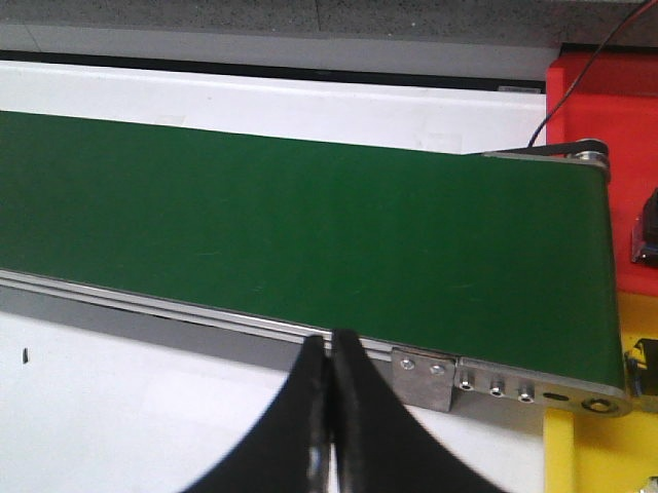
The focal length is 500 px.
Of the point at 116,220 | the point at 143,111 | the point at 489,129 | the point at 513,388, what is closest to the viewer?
the point at 513,388

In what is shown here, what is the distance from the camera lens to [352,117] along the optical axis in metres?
0.491

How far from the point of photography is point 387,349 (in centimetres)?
26.8

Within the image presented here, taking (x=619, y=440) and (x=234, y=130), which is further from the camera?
(x=234, y=130)

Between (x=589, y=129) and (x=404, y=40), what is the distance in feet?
0.596

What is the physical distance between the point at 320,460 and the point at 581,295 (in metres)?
0.241

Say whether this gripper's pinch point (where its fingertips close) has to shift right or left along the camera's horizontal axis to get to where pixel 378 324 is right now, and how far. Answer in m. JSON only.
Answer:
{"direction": "right", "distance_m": 0.025}

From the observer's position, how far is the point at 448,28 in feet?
1.462

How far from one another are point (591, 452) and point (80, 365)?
1.081 ft

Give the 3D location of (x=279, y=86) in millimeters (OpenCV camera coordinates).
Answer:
(-49, -157, 537)

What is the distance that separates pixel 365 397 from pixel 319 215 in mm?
244

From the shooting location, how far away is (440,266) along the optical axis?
0.291 metres

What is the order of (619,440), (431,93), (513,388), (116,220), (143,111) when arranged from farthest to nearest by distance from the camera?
1. (143,111)
2. (431,93)
3. (116,220)
4. (619,440)
5. (513,388)

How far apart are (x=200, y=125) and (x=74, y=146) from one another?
139mm

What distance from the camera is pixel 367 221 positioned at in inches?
12.51

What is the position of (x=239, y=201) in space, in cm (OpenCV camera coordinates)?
(-5.9, -2.2, 34.1)

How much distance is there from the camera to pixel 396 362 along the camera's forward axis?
272mm

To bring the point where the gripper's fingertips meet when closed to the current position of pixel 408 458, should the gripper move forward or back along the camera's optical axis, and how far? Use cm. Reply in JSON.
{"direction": "back", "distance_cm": 4.9}

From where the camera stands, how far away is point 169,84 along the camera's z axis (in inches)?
22.32

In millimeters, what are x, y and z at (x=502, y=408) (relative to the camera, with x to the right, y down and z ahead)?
(106, 104, 307)

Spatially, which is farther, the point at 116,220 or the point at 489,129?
the point at 489,129

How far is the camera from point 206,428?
1.048 ft

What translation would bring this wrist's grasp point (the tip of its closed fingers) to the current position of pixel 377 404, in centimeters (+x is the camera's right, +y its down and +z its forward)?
(0.6, -0.4, -3.3)

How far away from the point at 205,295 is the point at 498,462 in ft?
0.630

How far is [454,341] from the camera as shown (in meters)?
0.261

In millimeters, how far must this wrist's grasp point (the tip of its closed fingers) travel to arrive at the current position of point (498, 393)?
171

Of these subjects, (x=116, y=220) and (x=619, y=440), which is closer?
(x=619, y=440)
